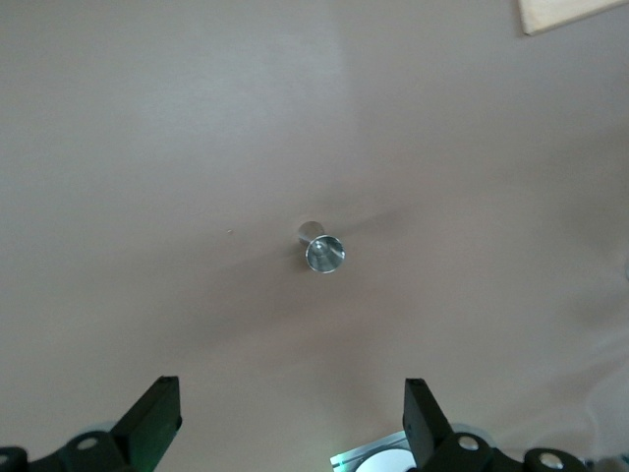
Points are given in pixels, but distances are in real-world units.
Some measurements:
The direct distance between point x=320, y=88 and point x=334, y=101 works out to 2.6 cm.
Along the camera's viewing axis, point x=334, y=101 is 53.6 cm out.
Seen from the camera, point x=79, y=117 lies at a depth of 48.2 cm.
Measured from the camera, point x=177, y=142 is 51.0 cm away.
The camera sees point x=374, y=267 at a depth of 60.8 cm.
